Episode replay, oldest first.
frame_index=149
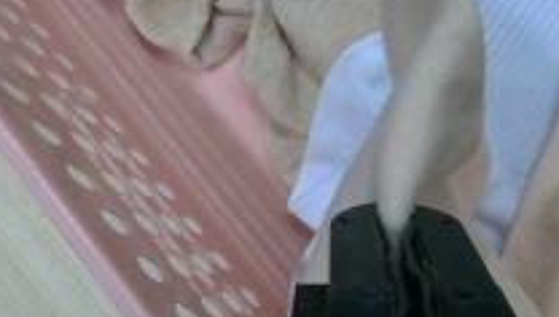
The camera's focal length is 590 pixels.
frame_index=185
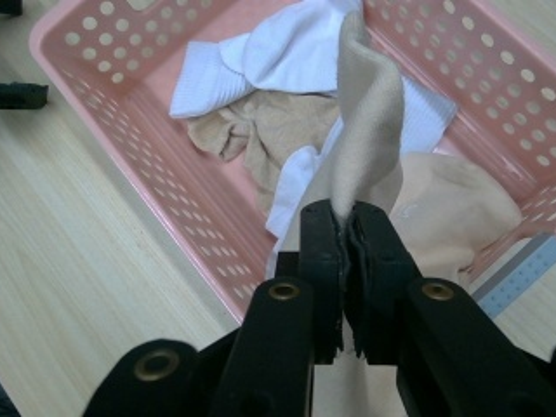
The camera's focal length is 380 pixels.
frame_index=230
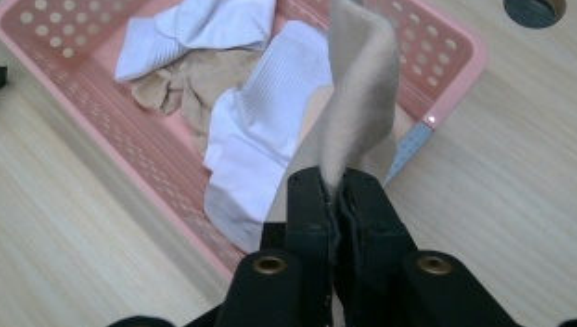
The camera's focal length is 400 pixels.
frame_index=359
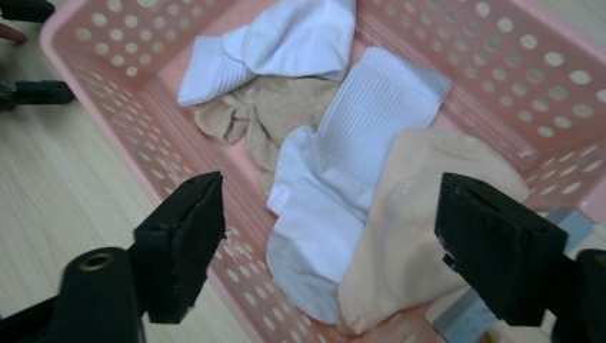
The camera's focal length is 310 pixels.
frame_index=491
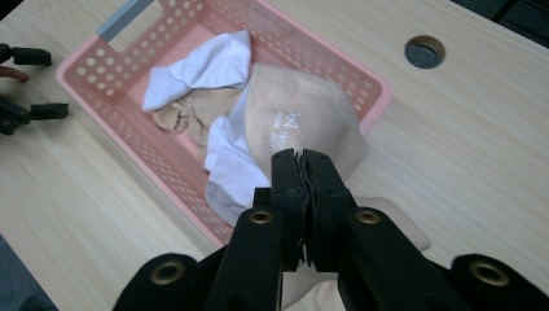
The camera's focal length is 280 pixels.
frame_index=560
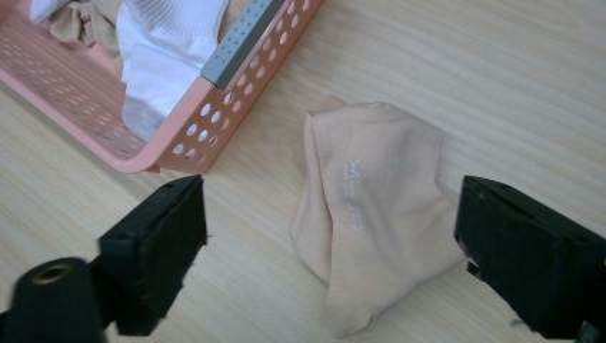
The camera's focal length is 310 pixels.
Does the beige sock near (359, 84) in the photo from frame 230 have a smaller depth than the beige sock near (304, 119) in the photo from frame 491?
Yes.
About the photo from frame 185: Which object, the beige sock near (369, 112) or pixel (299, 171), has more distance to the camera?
pixel (299, 171)
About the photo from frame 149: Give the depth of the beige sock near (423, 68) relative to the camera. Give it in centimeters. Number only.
11.2
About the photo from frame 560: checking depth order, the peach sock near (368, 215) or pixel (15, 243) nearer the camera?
peach sock near (368, 215)
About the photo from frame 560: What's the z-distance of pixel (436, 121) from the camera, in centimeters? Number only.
21.8
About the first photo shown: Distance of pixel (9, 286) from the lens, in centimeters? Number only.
23.1
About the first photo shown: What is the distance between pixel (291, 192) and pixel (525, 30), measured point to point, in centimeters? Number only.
9.2
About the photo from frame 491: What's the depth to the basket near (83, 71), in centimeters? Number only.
31.8
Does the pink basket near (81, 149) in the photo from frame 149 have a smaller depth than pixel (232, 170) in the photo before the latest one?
Yes.
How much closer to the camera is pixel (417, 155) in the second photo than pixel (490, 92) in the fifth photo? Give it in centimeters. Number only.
8.6
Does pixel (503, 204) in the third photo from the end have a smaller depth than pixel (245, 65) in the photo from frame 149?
Yes.
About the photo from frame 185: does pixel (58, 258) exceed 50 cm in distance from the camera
No.
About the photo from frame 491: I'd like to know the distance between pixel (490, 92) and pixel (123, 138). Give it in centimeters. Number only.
41.1
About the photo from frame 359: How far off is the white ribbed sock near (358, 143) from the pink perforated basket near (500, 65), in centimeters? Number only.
9.8
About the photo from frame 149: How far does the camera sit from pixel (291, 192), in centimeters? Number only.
20.0
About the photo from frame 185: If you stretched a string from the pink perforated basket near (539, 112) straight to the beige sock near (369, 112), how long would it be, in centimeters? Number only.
16.1
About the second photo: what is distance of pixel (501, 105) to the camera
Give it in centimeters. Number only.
22.9
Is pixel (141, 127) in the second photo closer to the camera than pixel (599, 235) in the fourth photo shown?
No.
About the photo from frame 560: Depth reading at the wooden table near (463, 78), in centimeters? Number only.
21.9
